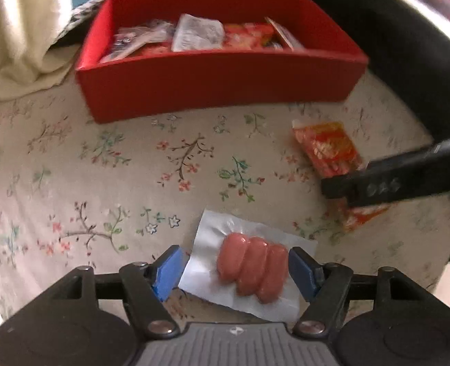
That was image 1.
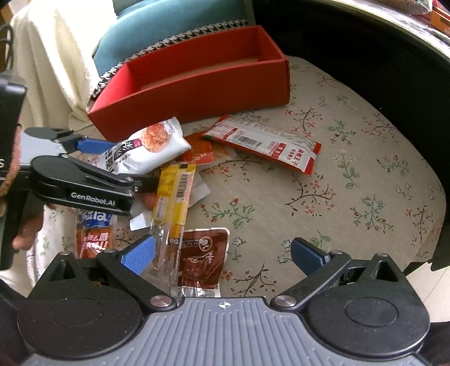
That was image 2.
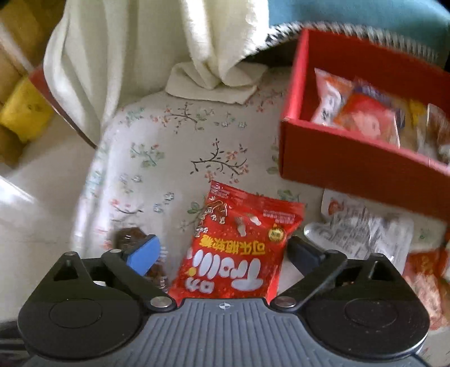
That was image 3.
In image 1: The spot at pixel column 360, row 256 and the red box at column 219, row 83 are 8.1 in apart.
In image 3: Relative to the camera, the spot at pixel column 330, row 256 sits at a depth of 3.3 in.
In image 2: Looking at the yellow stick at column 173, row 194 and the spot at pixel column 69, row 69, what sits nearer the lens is the yellow stick at column 173, row 194.
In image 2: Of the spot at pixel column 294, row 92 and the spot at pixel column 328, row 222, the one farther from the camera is the spot at pixel column 294, row 92.
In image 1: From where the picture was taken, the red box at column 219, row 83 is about 8.8 in away.
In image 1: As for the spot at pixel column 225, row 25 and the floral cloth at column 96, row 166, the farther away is the spot at pixel column 225, row 25.
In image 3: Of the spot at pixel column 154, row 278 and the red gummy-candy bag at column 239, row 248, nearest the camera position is the red gummy-candy bag at column 239, row 248.
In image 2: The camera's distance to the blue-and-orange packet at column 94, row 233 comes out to 7.7 in.
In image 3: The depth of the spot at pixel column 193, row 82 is 9.9 in.
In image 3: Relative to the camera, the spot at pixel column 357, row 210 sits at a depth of 5.9 in.
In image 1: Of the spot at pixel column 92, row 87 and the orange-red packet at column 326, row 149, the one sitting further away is the orange-red packet at column 326, row 149.
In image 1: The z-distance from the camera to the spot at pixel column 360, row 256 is 8.2 in.
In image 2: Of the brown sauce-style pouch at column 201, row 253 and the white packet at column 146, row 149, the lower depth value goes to the brown sauce-style pouch.
